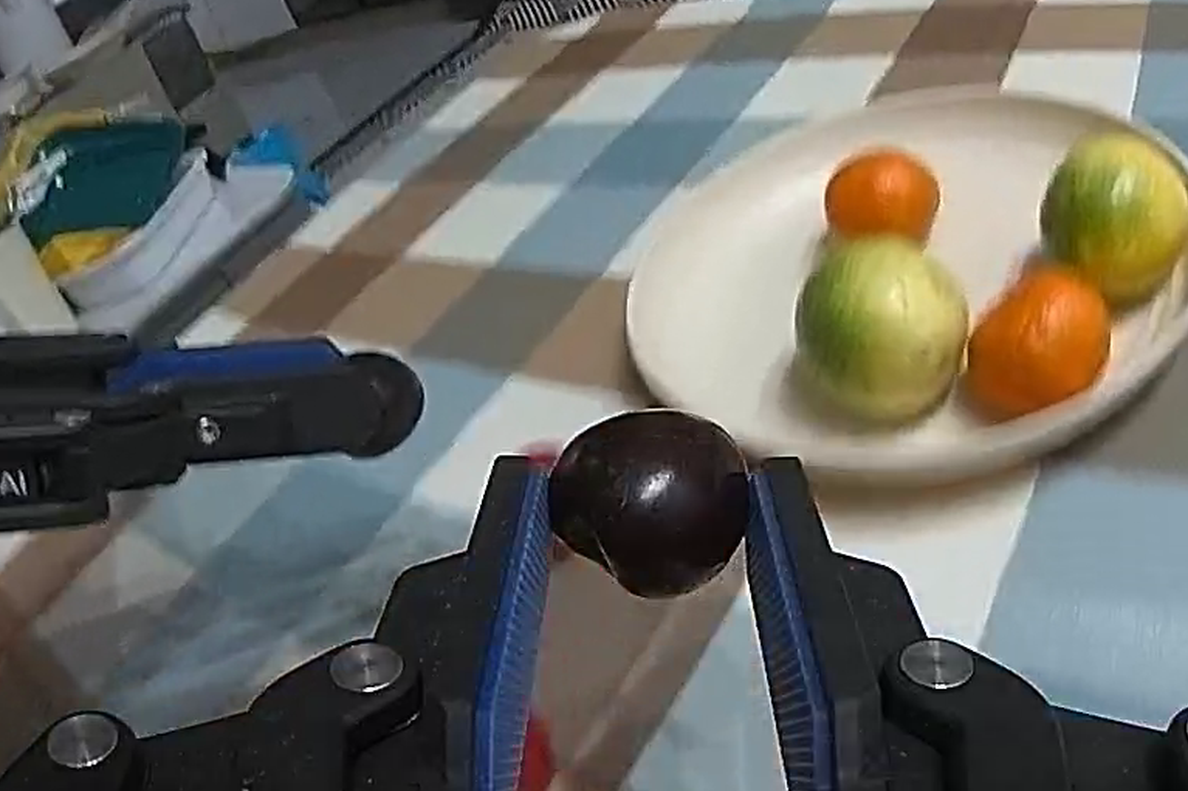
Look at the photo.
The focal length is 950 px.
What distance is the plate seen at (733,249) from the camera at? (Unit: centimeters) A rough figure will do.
about 36 cm

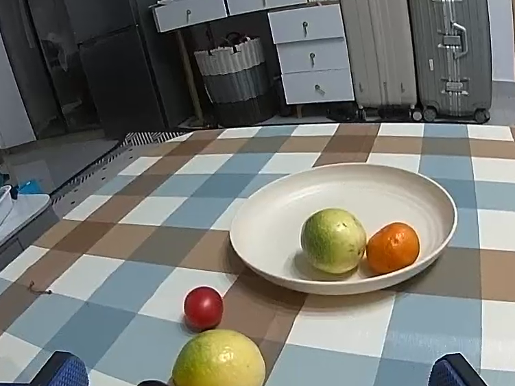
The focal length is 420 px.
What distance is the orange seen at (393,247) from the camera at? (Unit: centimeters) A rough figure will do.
about 29 cm

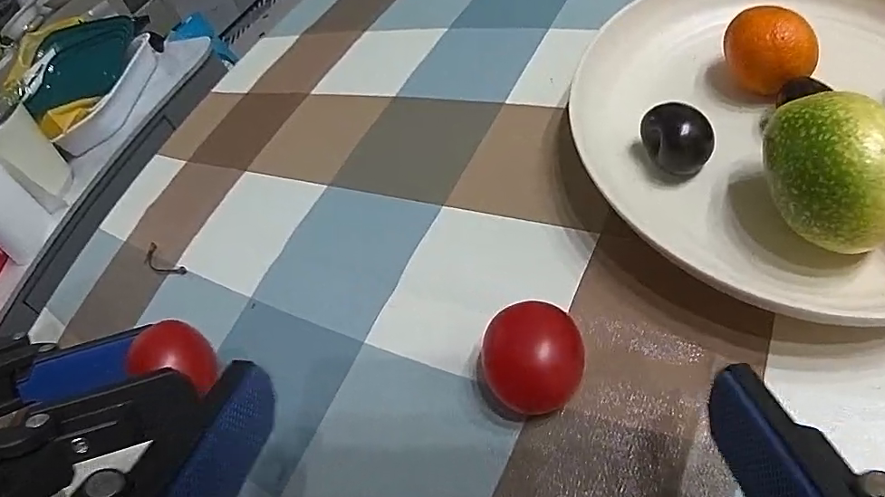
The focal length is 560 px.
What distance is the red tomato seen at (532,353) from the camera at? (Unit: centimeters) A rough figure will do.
about 15 cm

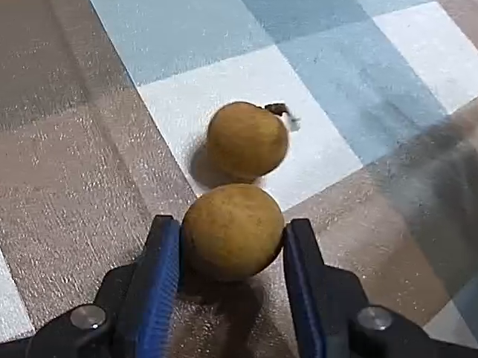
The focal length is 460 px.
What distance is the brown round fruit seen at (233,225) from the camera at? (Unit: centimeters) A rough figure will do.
about 12 cm

